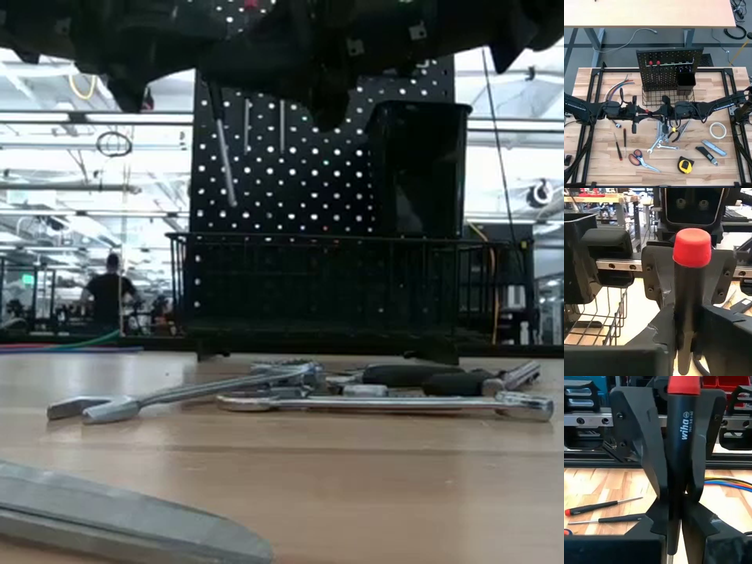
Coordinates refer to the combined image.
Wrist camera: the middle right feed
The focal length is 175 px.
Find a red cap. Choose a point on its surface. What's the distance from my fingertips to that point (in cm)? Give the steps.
Where the fingertips would meet: at (688, 312), depth ≈ 11.0 cm
Red cap: at (691, 247), depth ≈ 6.9 cm
Ahead = object depth - fingertip depth = 6.9 - 11.0 = -4.1 cm
Right of the fingertips ≈ -0.3 cm
Down from the fingertips ≈ -3.3 cm
Distance = √(ahead² + right² + down²) = √((-4.1)² + (-0.3)² + (-3.3)²) = 5.3 cm
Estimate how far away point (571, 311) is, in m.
0.359
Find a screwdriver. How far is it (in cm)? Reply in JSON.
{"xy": [687, 285], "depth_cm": 7.9}
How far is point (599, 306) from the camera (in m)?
0.475
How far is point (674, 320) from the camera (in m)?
0.082
